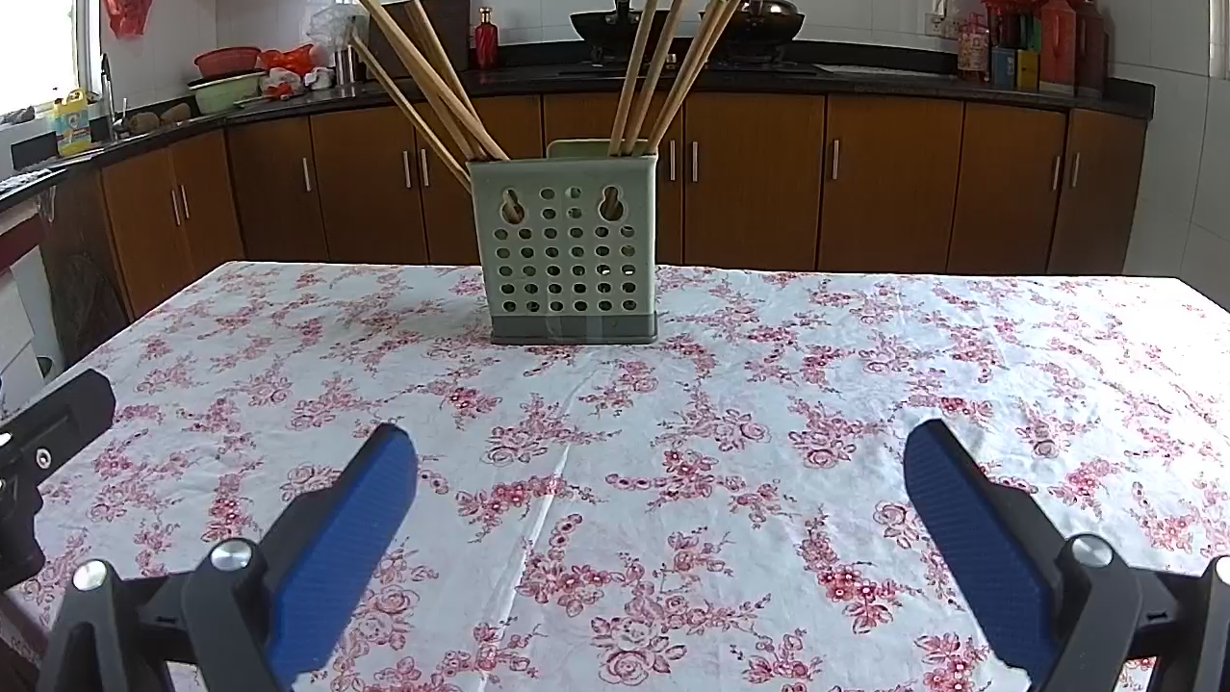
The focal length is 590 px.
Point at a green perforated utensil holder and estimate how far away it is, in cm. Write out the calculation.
Location: (565, 226)
Edges: (478, 241), (654, 241)
Size in pixels = 654 − 478 = 176 px
Actual size ≈ 12.5 cm
Distance from the camera = focal length × actual size / size in pixels = 590 × 12.5 / 176 = 41.9 cm
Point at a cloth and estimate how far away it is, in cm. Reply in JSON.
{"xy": [661, 630], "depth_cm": 20.6}
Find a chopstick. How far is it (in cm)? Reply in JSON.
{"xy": [624, 105], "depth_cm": 36.0}
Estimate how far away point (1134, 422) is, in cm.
30.4
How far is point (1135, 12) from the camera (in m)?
1.375
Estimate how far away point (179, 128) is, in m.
1.306
